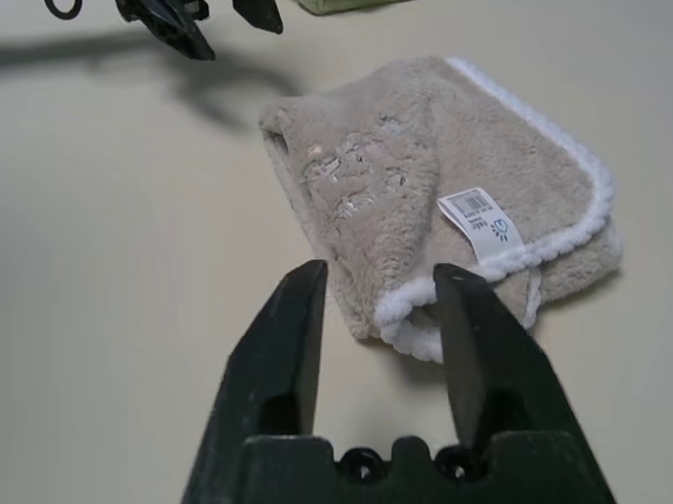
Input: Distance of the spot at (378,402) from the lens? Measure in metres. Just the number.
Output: 0.171
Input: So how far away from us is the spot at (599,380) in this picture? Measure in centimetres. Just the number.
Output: 18.1
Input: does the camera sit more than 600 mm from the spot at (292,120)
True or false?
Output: False.
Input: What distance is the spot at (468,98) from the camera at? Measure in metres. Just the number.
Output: 0.261
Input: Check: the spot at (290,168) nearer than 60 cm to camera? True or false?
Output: True.
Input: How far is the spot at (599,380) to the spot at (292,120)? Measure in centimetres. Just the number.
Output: 18.5
